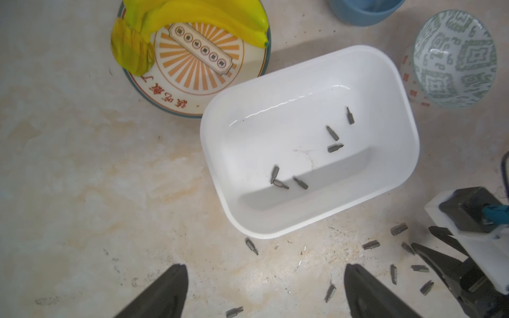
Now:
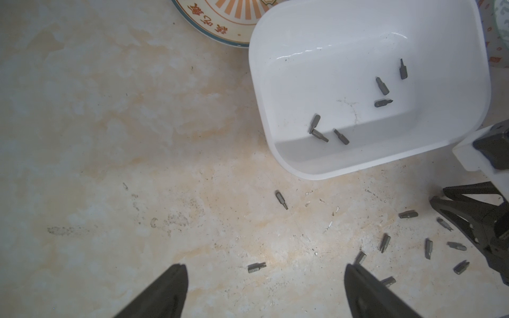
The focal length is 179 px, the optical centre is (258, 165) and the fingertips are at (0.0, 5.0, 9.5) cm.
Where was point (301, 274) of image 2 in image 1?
[277, 313]
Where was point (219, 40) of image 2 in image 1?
[178, 115]
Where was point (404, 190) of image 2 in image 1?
[365, 222]
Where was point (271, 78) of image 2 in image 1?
[231, 138]
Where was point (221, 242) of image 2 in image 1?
[199, 292]
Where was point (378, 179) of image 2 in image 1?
[340, 215]
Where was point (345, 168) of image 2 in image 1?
[307, 220]
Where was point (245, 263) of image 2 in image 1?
[223, 309]
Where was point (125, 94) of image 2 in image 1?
[100, 168]
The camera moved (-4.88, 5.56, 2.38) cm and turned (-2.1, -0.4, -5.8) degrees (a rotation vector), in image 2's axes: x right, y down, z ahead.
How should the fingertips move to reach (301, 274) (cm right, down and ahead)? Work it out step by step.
In image 1: (277, 313)
Lens distortion: small
Without the rotation = (277, 313) rotated by (2.1, 0.4, 5.8) degrees = (263, 304)
Shift in x = 263 − 301 = -38 px
Pixels from centre = 263 − 258 = 5 px
Depth = (focal length × move right − pixels from centre × move ahead) / shift = (179 × (-4.88) − 5 × 2.38) / (-38) = (-873.52 − 11.9) / (-38) = -885.42 / (-38) = 23.3 cm
Right of the camera ≈ 5.5 cm
Down from the camera ≈ 13.3 cm
Offset = (right, down, depth) − fingertips = (5.5, 13.3, 23.3) − (0.0, 5.0, 9.5) = (5.5, 8.3, 13.8) cm
Is that point where the fingertips would close? no
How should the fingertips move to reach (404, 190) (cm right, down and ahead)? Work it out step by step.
In image 1: (365, 222)
Lens distortion: small
Without the rotation = (365, 222) rotated by (2.1, 0.4, 5.8) degrees = (359, 226)
Shift in x = 359 − 404 = -45 px
Pixels from centre = 359 − 258 = 101 px
Depth = (focal length × move right − pixels from centre × move ahead) / shift = (179 × (-4.88) − 101 × 2.38) / (-45) = (-873.52 − 240.38) / (-45) = -1113.9 / (-45) = 24.8 cm
Right of the camera ≈ 20.4 cm
Down from the camera ≈ 3.2 cm
Offset = (right, down, depth) − fingertips = (20.4, 3.2, 24.8) − (0.0, 5.0, 9.5) = (20.4, -1.8, 15.3) cm
Is that point where the fingertips would close? no
